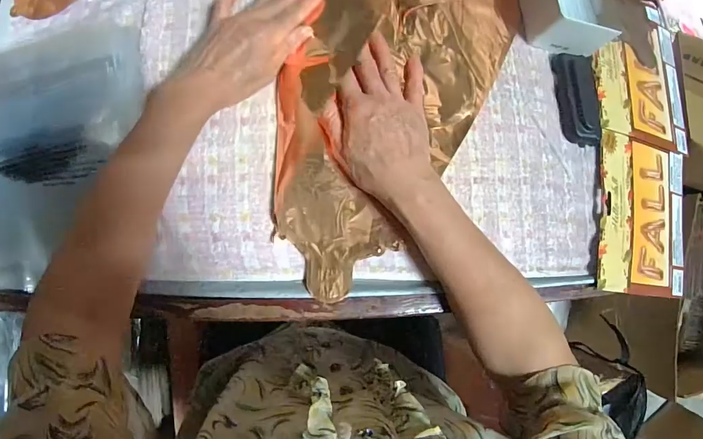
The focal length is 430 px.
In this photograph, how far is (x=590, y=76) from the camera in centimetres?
43.3

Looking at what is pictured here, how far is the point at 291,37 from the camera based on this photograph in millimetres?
379

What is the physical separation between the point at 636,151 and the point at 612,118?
2.08 inches

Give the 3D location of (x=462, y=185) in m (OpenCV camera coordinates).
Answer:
(0.113, -0.034, 0.418)

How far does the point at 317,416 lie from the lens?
0.864ft

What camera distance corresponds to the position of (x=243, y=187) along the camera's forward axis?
389mm

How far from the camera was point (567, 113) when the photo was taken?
42.8 centimetres

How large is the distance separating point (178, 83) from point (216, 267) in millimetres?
170

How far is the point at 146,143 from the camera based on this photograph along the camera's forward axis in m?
0.310

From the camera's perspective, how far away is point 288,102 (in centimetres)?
39.1

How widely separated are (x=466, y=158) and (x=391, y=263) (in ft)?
0.429

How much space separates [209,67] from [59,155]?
17.9 centimetres

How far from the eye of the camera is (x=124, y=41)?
0.371 meters

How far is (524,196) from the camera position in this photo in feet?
1.395

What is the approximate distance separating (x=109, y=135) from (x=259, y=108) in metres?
0.151

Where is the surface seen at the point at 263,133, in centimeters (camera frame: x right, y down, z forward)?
(-8.3, -8.3, 39.6)

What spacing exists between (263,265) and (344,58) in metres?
0.214

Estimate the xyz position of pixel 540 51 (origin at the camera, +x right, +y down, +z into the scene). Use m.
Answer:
(0.229, -0.196, 0.440)
